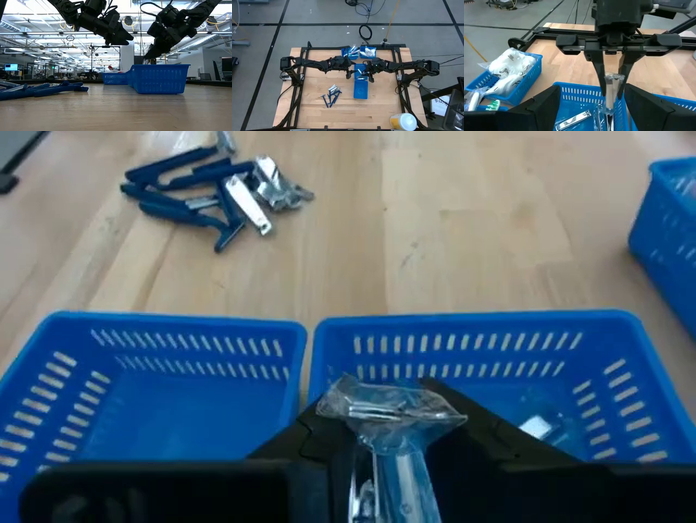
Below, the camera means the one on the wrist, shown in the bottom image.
Query: In terms of distance to the camera, which is greater: the spot at pixel 628,283 or the spot at pixel 524,321?
Result: It's the spot at pixel 628,283.
Query: In terms of distance to the camera, which is greater: the spot at pixel 364,373 or the spot at pixel 8,350?
Result: It's the spot at pixel 8,350.
Query: In terms of distance to the camera, which is greater: the spot at pixel 588,372 or the spot at pixel 395,165?
Result: It's the spot at pixel 395,165.
Query: How much distance lies between the spot at pixel 364,373 and the spot at pixel 524,321, point to point in inches? Round it.
Result: It's about 4 in.
Query: Depth of the spot at pixel 179,149 from the viewer in inches? Round it.
Result: Looks like 16 in.
Query: How far does the spot at pixel 179,149 sit from the spot at pixel 8,350 in inches? Round it.
Result: Just about 10 in.
Query: Measure the straight-line distance from the spot at pixel 588,372 to the spot at pixel 628,283. (Unit: inches) Round it.
Result: Straight line: 4 in.
